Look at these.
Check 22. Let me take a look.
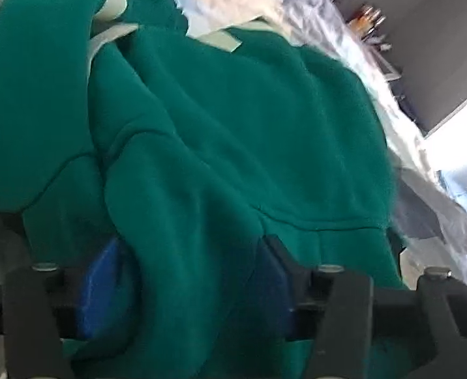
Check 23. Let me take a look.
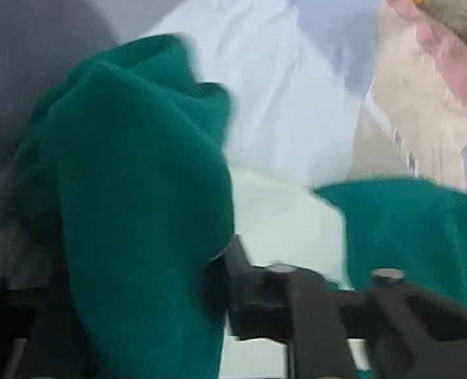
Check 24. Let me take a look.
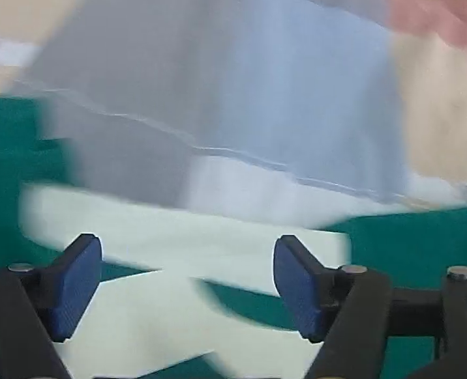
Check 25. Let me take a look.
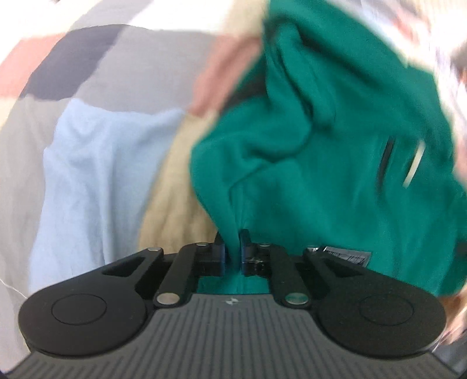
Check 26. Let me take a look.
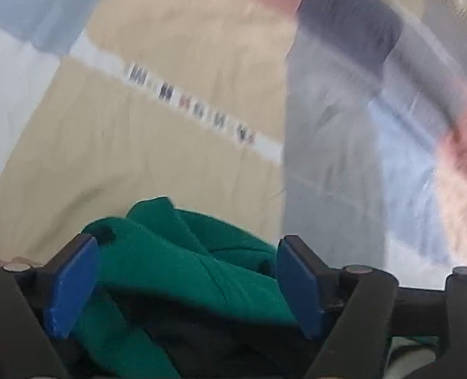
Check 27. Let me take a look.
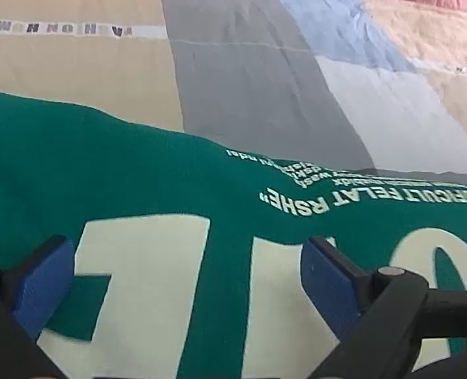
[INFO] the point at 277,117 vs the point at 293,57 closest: the point at 277,117
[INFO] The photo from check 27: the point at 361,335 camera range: 8.1 cm
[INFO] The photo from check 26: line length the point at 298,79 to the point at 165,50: 19.5 cm
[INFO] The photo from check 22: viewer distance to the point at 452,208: 89.6 cm
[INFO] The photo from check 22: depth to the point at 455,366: 6.8 cm
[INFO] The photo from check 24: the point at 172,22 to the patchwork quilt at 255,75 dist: 9.9 cm
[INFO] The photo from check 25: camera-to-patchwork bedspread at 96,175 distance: 20.0 cm
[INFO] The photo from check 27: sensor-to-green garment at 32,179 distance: 17.4 cm
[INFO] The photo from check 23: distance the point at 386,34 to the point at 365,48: 8.1 cm
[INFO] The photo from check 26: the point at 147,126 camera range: 41.6 cm
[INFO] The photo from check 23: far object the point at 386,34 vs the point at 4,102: the point at 386,34
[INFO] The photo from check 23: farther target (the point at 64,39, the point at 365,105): the point at 365,105
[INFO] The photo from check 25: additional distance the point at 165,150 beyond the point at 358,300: 17.6 cm
